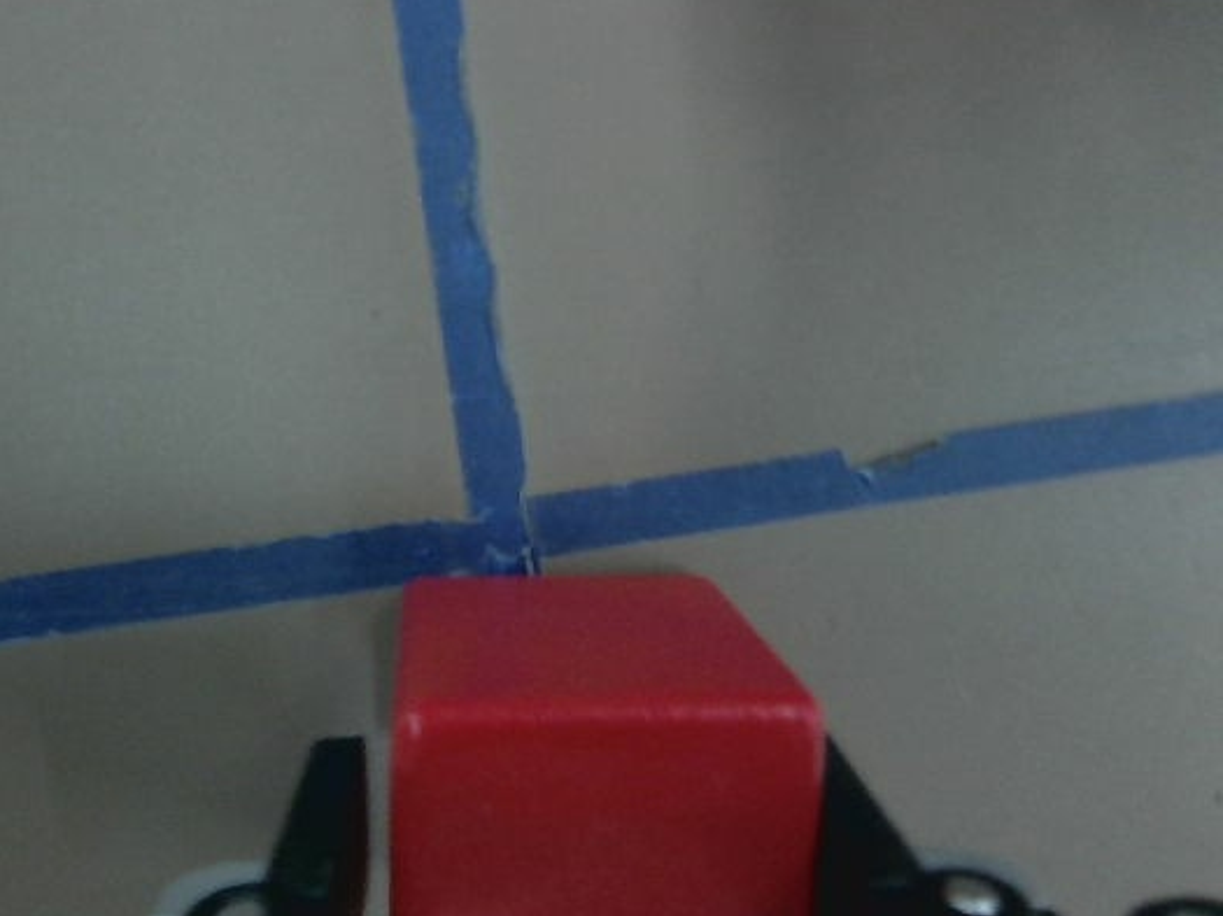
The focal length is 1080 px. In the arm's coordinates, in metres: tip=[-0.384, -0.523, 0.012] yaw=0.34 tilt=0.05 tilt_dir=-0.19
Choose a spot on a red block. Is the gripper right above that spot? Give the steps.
Red block: at (609, 749)
Going straight down, the gripper lands at: (567, 789)
Offset right in the picture ≈ 0.000 m
Offset up in the picture ≈ 0.023 m
Picture right, in the arm's axes = (cos(yaw), sin(yaw)) = (cos(0.34), sin(0.34)) = (0.943, 0.333)
Picture up, in the arm's axes = (-sin(yaw), cos(yaw)) = (-0.333, 0.943)
Move = offset right × picture right + offset up × picture up = 0.000 × (0.943, 0.333) + 0.023 × (-0.333, 0.943) = (-0.008, 0.022) m
Goal = tip + move = (-0.384, -0.523) + (-0.008, 0.022) = (-0.392, -0.501) m
Length of the move = √((-0.008)² + 0.022²) = 0.023 m
Lined up (within 0.02 m)? 0.023 ≥ 0.02, so no
